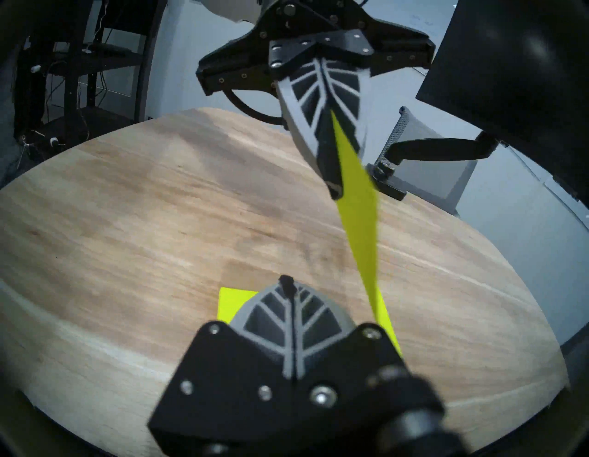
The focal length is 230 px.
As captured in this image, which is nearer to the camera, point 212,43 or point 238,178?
point 238,178

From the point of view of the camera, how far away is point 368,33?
11.5cm

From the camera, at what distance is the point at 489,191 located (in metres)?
1.957

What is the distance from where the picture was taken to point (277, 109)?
159.7cm

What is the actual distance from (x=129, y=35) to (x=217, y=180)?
1961 mm

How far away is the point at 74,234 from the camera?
137mm

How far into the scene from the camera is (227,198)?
0.801 feet

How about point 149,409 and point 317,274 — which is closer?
point 149,409

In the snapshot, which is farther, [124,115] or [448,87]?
[124,115]

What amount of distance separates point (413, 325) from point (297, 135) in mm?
219

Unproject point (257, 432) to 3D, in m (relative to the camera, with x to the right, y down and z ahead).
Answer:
(-0.007, 0.045, 0.041)

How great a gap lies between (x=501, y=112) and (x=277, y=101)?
1.526m

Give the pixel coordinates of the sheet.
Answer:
(359,203)

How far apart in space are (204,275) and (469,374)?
0.907ft

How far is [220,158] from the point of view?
307 millimetres

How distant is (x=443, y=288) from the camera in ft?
0.952

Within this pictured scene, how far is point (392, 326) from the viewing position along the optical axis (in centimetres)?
20.0

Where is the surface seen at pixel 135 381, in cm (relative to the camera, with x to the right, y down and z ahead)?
(-8.1, 8.2, 9.6)
